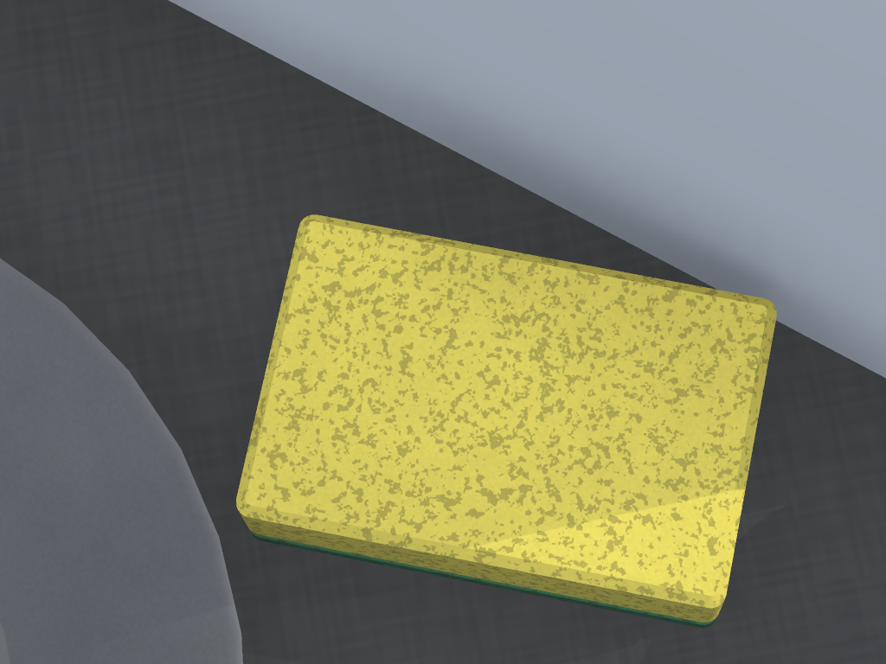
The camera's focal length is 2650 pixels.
the spot at x=193, y=206 distance from viewpoint	0.54 m.
distance from camera to the spot at x=833, y=265	0.48 m.
lens-to-sponge located at x=508, y=420 distance	0.50 m.
the spot at x=46, y=518 depth value	0.52 m.
the spot at x=876, y=22 camera depth	0.38 m.
sensor-to-spot at x=404, y=15 distance	0.48 m.
